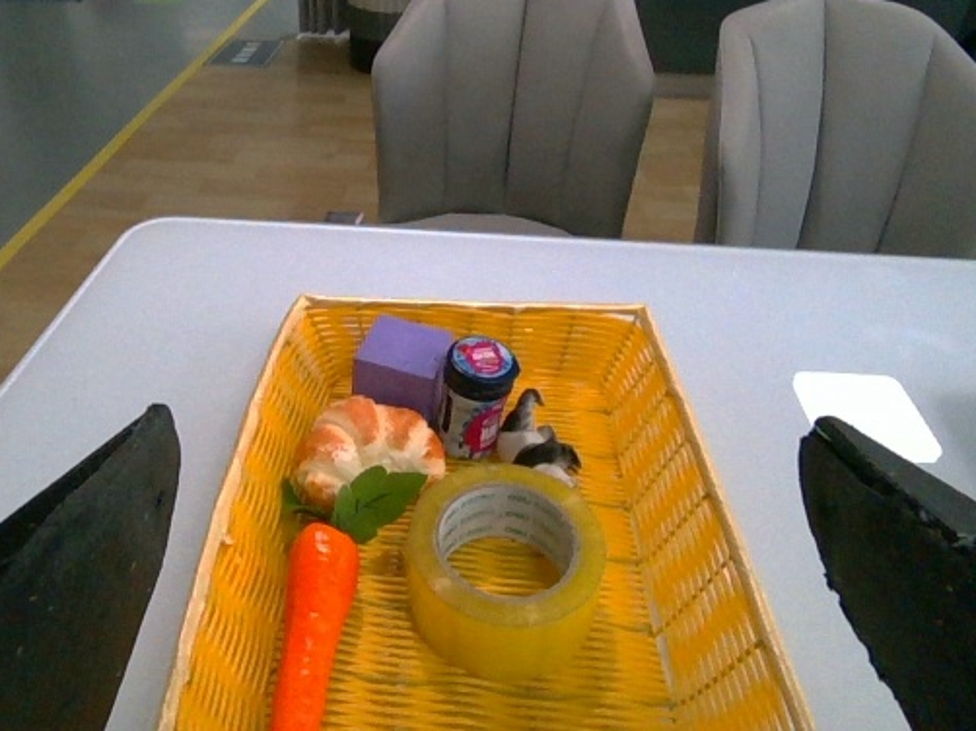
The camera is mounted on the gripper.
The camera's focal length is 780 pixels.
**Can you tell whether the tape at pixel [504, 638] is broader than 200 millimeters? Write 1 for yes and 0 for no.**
0

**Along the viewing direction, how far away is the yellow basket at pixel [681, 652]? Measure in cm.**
~41.6 centimeters.

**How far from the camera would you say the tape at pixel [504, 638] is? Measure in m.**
~0.390 meters.

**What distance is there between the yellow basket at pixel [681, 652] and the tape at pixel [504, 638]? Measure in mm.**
~104 millimeters.

